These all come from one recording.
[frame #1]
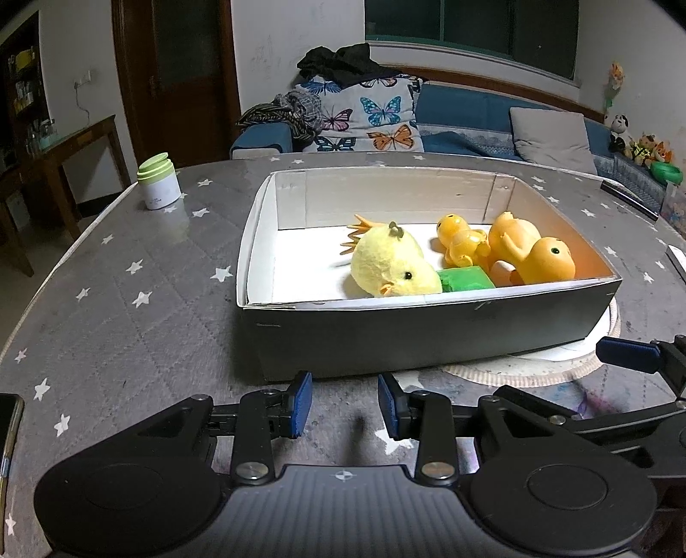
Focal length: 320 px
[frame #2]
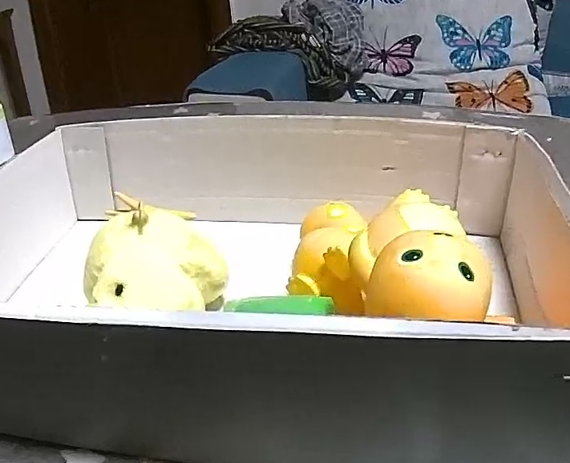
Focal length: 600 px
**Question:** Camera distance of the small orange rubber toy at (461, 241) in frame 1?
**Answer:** About 264 mm

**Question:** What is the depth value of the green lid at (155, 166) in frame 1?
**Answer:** About 380 mm

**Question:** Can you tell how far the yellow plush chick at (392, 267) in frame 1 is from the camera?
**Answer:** About 217 mm

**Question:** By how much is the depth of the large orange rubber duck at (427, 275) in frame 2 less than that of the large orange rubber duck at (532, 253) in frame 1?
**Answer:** 34 mm

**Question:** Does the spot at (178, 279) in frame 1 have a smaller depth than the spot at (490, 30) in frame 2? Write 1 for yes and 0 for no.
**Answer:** 1

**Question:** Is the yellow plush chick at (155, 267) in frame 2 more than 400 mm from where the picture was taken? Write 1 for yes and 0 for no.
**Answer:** 0

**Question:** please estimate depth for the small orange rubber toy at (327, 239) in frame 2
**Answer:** About 260 mm

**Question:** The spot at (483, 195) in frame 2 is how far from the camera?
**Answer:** About 324 mm

